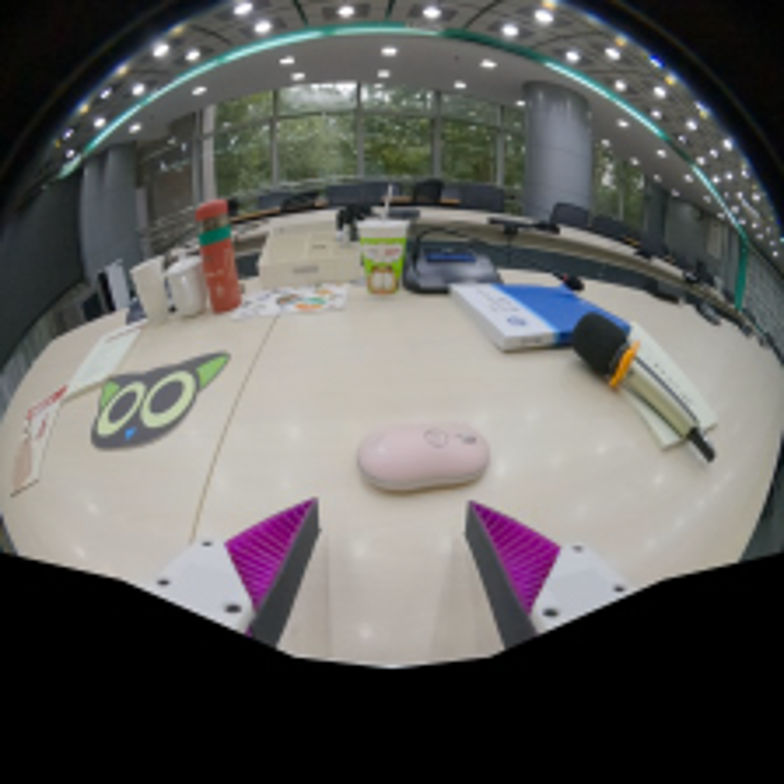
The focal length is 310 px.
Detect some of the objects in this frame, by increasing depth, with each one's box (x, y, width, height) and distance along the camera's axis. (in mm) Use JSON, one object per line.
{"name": "black microphone", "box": [574, 312, 140, 150], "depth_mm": 317}
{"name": "blue and white box", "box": [452, 284, 178, 66], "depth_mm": 419}
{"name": "red bottle", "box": [196, 200, 46, 112], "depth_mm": 427}
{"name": "white mug", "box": [130, 256, 38, 70], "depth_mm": 428}
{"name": "white mug", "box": [164, 256, 42, 59], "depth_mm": 440}
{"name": "green and white cup", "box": [357, 220, 53, 74], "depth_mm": 454}
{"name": "colorful sticker sheet", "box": [231, 284, 119, 34], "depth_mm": 541}
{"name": "black microphone", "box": [486, 217, 74, 17], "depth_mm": 1466}

